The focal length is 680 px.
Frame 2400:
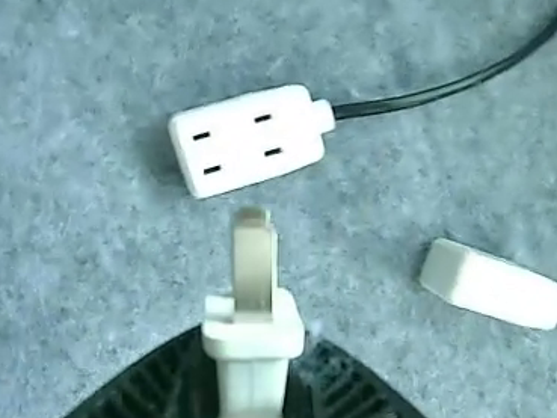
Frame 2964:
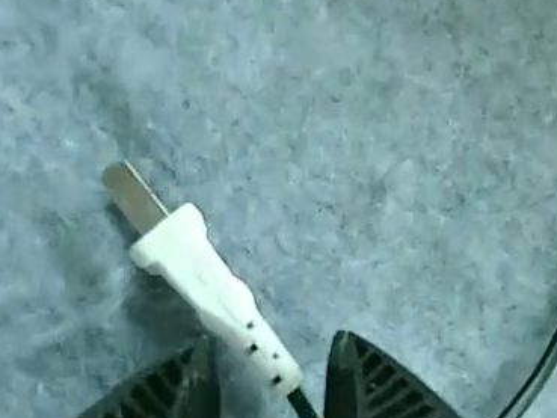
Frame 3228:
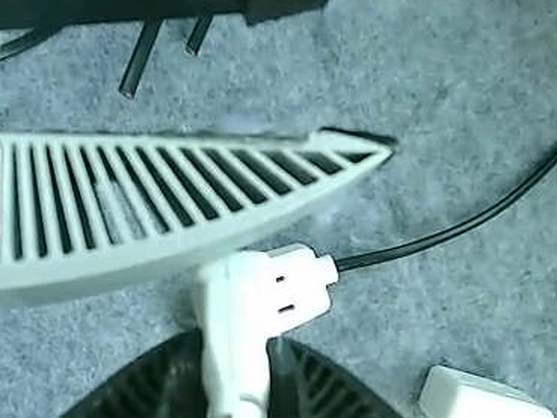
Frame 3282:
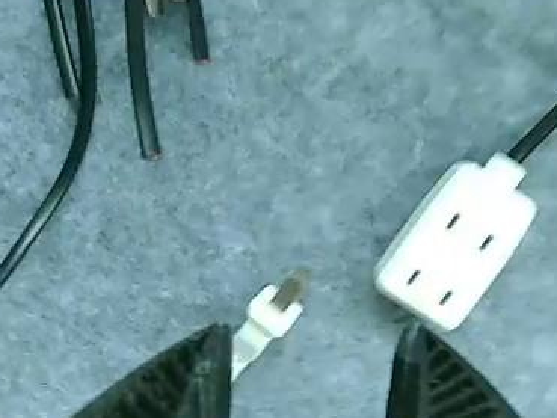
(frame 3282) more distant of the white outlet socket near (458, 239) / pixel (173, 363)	the white outlet socket near (458, 239)
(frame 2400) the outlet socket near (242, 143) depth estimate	23.2 cm
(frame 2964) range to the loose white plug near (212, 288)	13.0 cm
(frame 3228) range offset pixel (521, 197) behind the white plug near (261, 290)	18.8 cm
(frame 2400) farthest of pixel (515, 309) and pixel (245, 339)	pixel (515, 309)
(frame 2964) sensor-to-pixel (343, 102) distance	16.9 cm
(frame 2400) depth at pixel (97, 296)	24.1 cm
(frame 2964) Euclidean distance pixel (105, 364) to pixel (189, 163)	4.7 cm
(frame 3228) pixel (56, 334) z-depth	26.6 cm
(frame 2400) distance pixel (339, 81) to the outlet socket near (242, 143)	5.0 cm
